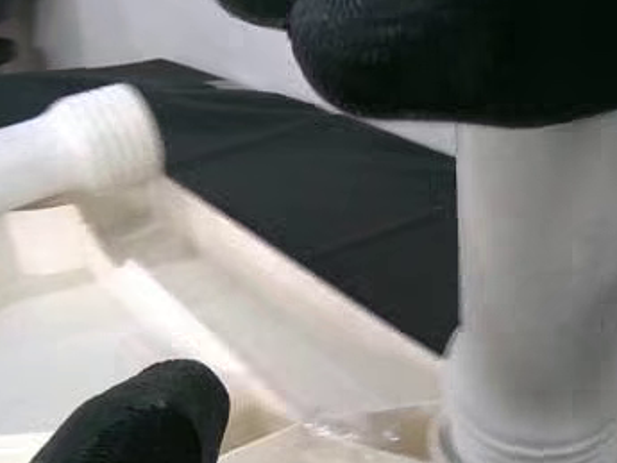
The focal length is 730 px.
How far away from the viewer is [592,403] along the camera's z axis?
0.587 ft

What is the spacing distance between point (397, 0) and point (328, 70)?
11 mm

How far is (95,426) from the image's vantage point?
0.250 feet

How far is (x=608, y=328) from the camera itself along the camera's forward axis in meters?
0.171

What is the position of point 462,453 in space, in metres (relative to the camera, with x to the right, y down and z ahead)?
(0.043, 0.062, 0.196)

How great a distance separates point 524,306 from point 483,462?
0.051m

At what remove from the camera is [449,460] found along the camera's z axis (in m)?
0.199

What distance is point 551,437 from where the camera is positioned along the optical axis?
181 mm

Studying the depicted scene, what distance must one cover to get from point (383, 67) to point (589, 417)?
0.447 feet

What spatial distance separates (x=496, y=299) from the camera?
0.562 ft

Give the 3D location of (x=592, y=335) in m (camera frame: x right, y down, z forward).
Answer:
(0.070, 0.025, 0.170)

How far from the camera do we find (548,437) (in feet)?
0.595

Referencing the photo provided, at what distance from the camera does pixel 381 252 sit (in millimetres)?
457

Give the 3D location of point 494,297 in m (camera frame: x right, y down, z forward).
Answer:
(0.045, 0.016, 0.171)

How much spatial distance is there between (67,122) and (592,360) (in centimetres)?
29.7

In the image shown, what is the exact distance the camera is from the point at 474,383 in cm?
18.8
